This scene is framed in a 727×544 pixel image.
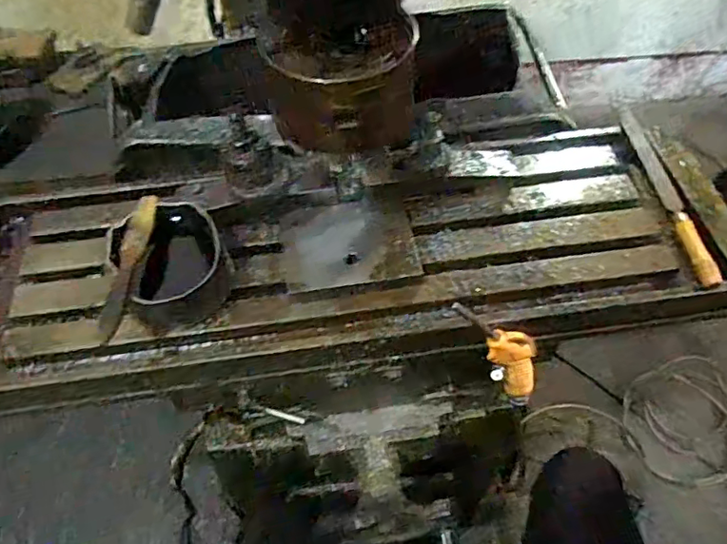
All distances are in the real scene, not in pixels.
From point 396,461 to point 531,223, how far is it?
30.4 cm

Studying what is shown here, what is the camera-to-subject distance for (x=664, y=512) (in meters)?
1.221

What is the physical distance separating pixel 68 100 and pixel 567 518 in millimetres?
1522

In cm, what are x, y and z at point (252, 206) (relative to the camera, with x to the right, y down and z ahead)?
(-10.9, -6.4, 54.8)

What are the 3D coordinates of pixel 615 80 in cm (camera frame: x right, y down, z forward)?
(86.3, -65.7, 191.8)

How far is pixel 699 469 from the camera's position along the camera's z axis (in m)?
1.318

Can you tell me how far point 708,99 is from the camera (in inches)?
79.59

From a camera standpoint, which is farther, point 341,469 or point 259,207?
point 341,469

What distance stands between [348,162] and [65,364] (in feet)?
1.100

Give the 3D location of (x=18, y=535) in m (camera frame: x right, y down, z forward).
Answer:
(-0.724, 0.554, 1.174)

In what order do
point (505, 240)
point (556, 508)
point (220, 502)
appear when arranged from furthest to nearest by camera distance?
1. point (220, 502)
2. point (556, 508)
3. point (505, 240)

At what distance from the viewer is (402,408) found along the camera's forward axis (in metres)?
0.648

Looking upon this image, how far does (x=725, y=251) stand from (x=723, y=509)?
1.057m

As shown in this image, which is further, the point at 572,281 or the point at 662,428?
the point at 662,428

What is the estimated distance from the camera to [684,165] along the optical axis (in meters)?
0.631

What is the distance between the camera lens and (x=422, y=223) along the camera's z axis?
58.2 cm

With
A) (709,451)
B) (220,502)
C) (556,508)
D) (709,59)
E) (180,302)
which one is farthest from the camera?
(709,59)

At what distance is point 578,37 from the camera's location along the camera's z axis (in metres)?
1.817

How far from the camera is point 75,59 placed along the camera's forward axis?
1485 mm

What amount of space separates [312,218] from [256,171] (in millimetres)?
71

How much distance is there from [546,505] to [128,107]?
2.436 feet

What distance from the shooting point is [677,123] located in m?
2.020
